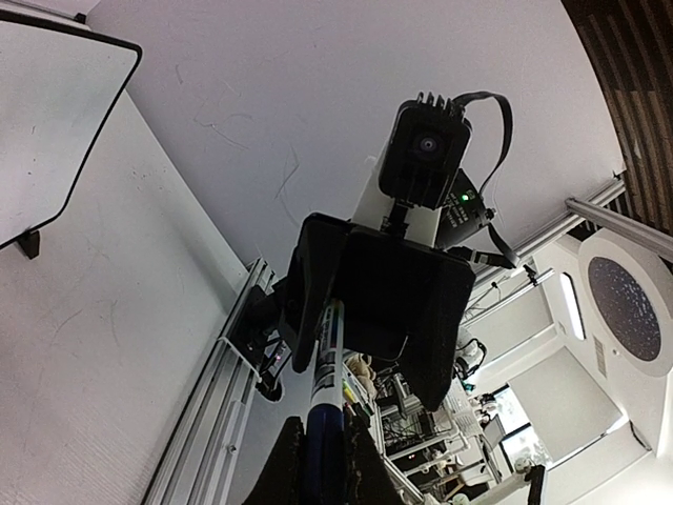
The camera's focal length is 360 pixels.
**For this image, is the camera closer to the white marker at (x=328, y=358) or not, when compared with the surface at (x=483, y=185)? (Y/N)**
Y

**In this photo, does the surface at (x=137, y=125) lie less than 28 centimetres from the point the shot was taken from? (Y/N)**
N

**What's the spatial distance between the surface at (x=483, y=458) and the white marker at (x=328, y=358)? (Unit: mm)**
2558 millimetres

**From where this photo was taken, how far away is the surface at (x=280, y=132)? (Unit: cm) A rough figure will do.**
72 centimetres

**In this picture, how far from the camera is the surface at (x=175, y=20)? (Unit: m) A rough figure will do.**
0.64 metres

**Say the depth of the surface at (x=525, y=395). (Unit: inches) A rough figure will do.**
174 inches

